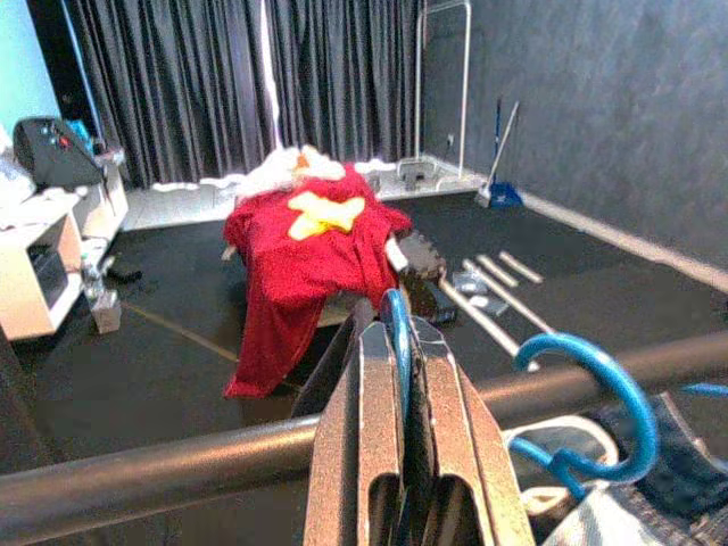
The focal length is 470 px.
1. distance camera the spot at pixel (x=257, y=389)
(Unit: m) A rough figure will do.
1.32 meters.
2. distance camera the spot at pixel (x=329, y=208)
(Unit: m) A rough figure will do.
1.40 meters.
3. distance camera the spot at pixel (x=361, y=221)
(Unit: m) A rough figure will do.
1.33 meters.
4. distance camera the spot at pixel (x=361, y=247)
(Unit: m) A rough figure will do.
1.26 meters.
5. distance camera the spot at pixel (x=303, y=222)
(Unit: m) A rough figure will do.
1.36 meters.
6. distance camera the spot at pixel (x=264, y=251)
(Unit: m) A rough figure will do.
1.24 meters.
